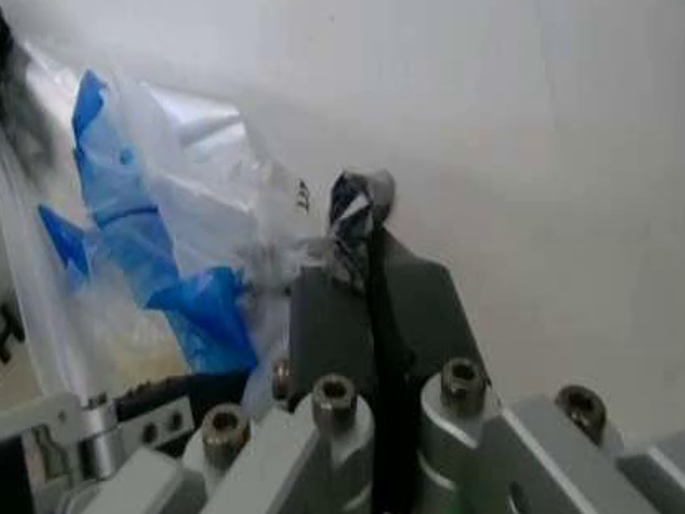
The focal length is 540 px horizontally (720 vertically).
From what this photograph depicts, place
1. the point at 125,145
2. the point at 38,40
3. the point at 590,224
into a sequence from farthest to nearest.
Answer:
the point at 590,224 → the point at 38,40 → the point at 125,145

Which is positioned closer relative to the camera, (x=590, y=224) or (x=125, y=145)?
(x=125, y=145)

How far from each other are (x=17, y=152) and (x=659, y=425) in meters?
0.588

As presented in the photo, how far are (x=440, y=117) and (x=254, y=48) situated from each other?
5.96 inches

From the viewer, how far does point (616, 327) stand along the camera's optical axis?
0.497m

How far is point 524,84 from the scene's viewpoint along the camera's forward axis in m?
0.434

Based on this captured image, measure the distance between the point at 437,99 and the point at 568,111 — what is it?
0.110 meters

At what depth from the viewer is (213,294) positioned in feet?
0.737

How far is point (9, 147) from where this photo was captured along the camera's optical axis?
1.184 ft

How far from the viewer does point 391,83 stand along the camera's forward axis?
0.419 m

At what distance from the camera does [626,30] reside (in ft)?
1.429

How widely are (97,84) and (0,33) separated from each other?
0.100 m

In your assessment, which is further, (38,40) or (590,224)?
(590,224)

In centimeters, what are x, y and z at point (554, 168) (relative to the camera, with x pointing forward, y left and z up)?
(45.4, -17.3, 5.4)

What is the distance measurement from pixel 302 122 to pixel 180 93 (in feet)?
0.311

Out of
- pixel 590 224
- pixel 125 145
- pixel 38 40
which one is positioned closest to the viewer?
pixel 125 145

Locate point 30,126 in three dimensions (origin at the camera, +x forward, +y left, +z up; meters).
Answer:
(0.365, 0.225, 0.070)

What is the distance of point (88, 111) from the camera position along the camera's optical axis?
0.300 metres

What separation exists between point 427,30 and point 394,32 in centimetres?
2.6

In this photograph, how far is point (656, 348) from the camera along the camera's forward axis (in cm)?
50.9

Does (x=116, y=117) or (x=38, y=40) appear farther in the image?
(x=38, y=40)

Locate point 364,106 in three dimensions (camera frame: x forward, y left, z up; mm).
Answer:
(420, -16, 88)

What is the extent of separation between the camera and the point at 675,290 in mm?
497
